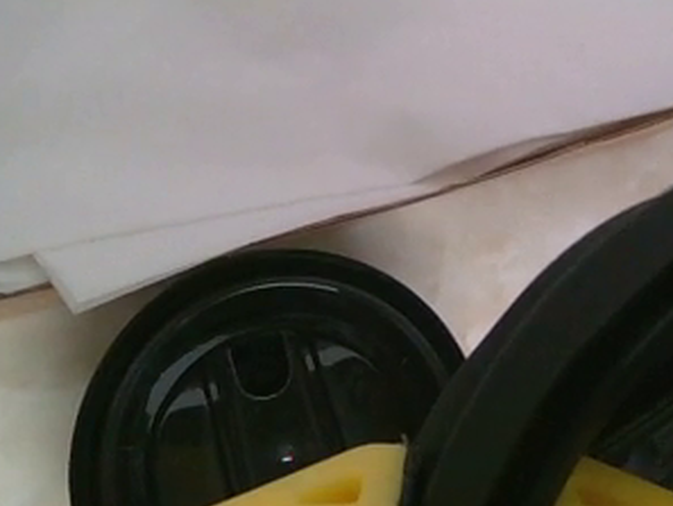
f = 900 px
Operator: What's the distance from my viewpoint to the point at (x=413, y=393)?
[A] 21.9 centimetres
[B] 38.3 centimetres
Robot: A
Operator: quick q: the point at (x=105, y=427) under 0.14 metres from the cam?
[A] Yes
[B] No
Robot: B
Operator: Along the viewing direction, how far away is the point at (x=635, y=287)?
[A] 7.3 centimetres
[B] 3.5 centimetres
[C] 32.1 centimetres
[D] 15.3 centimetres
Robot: A
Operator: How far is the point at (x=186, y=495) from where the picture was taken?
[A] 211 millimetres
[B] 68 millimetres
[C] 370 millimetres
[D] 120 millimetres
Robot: A
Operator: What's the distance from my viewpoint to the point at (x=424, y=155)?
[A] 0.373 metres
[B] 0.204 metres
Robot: B
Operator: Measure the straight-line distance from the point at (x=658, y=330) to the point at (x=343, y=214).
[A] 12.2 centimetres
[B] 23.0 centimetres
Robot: A
